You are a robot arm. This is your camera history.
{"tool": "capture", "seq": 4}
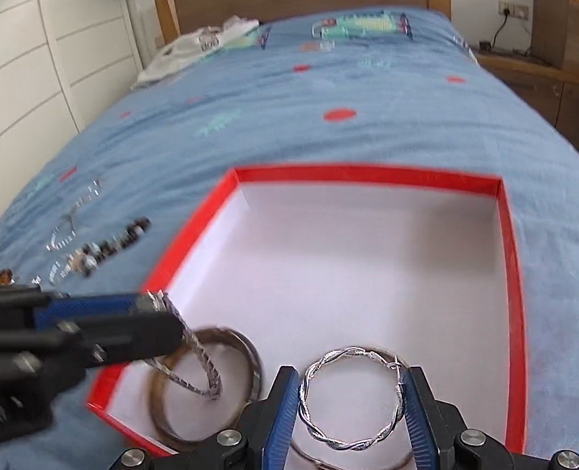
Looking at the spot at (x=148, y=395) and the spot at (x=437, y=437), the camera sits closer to the spot at (x=437, y=437).
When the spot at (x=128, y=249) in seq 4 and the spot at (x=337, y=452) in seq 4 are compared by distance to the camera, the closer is the spot at (x=337, y=452) in seq 4.
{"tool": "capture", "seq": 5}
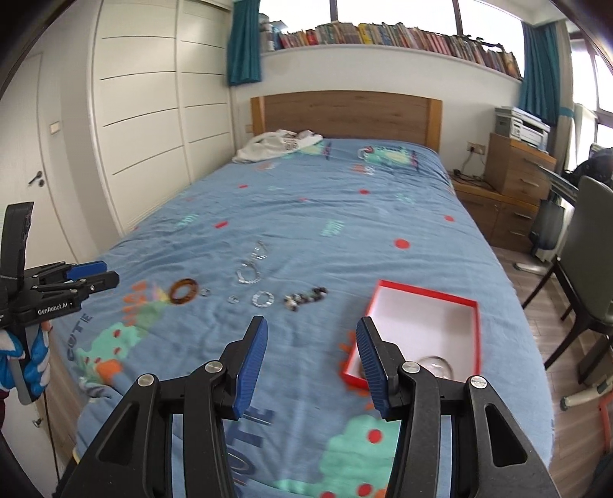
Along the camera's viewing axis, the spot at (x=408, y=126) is 1471 mm out.
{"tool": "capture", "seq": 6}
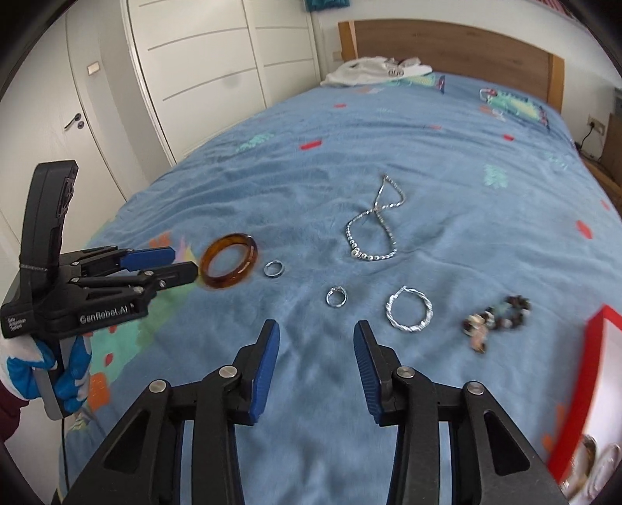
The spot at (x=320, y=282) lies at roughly 224 mm from the camera.
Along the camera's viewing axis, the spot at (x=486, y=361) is 142 mm out.
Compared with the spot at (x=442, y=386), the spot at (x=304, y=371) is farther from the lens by 106 mm.
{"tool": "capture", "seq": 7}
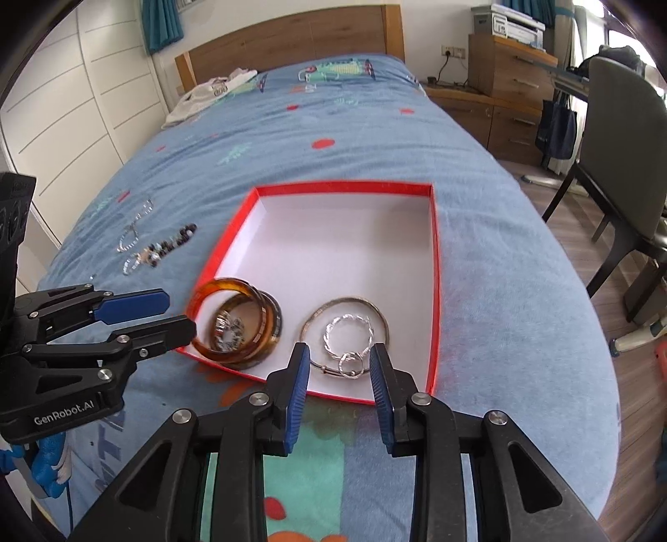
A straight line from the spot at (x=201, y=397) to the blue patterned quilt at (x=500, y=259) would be 304 mm long.
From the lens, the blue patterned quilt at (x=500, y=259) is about 218 mm away.
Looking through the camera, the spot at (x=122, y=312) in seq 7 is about 124 mm away.
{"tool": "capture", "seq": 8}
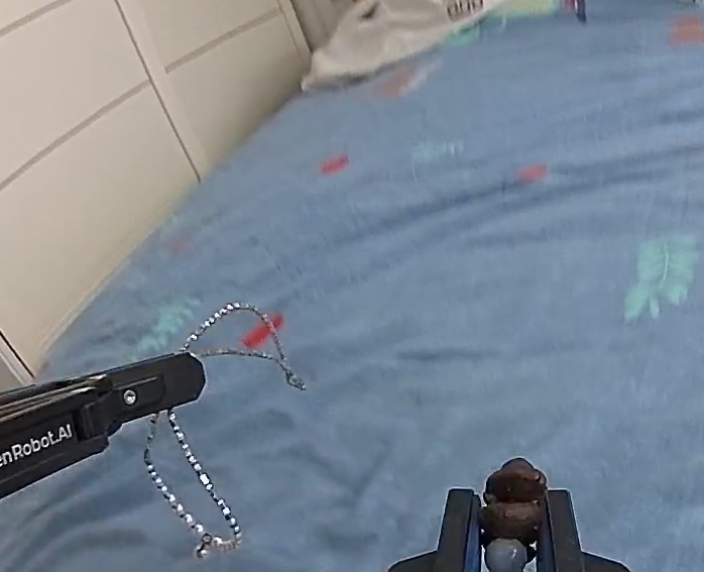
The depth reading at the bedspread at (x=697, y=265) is 403 mm.
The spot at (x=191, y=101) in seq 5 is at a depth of 1304 mm.
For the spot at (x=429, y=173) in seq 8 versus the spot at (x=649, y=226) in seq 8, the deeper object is the spot at (x=429, y=173) in seq 8.
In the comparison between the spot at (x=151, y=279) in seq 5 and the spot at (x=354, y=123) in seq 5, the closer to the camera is the spot at (x=151, y=279) in seq 5.
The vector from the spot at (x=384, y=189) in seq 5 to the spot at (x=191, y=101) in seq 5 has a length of 1558 mm.
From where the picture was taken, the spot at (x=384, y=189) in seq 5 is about 946 mm away.
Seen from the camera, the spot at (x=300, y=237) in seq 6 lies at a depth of 264 mm.
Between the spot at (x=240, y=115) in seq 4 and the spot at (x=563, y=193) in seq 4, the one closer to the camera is the spot at (x=563, y=193) in seq 4.
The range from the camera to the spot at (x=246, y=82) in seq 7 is 1024 mm.
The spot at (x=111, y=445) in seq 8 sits 542 mm from the camera.
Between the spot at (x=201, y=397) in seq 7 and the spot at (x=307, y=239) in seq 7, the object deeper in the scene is the spot at (x=307, y=239) in seq 7.
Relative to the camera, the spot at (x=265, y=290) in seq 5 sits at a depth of 475 mm.
